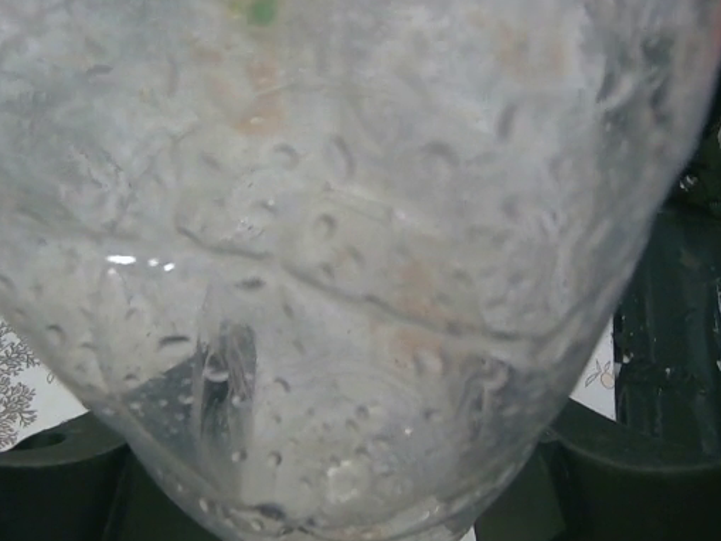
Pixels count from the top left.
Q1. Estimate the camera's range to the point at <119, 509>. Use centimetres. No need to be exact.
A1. 7

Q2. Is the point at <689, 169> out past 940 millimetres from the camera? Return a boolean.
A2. false

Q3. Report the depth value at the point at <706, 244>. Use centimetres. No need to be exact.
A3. 36

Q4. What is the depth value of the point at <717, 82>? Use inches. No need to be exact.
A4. 14

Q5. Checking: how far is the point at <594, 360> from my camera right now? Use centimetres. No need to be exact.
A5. 29

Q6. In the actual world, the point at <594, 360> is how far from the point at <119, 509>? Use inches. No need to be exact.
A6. 11

